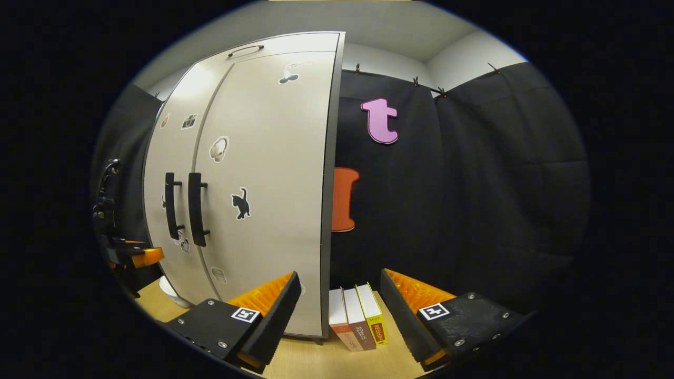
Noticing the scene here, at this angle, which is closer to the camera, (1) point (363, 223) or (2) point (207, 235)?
(2) point (207, 235)

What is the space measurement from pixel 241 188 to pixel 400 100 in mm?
1110

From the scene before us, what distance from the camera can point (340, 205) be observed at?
84.0 cm

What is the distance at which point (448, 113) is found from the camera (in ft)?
2.729

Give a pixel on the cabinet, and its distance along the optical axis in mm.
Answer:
[263,195], 253 mm

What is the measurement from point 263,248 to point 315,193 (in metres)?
0.143

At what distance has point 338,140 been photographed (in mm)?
834

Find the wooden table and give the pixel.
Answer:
(316, 363)

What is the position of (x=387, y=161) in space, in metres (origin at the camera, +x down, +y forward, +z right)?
(-0.201, 0.869, 0.269)

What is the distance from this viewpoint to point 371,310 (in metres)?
0.302

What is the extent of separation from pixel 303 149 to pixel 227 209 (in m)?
0.179

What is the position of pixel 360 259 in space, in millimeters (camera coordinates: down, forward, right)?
(406, 852, 124)

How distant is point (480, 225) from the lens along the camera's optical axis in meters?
0.602

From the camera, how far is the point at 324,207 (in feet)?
0.843

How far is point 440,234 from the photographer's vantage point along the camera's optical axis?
85.1cm

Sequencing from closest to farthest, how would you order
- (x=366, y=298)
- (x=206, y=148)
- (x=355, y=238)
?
1. (x=206, y=148)
2. (x=366, y=298)
3. (x=355, y=238)

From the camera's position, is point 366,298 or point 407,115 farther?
point 407,115

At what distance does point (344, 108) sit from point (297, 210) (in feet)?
2.710

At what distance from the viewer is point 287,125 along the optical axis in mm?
251
